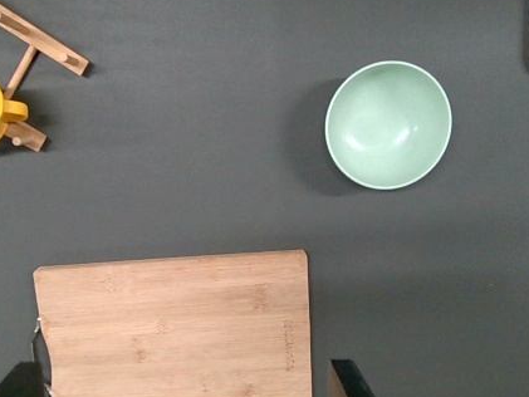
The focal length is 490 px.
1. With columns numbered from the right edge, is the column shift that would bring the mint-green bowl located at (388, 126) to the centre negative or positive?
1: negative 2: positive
2
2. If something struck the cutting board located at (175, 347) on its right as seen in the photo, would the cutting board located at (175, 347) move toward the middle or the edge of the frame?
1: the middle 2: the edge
2
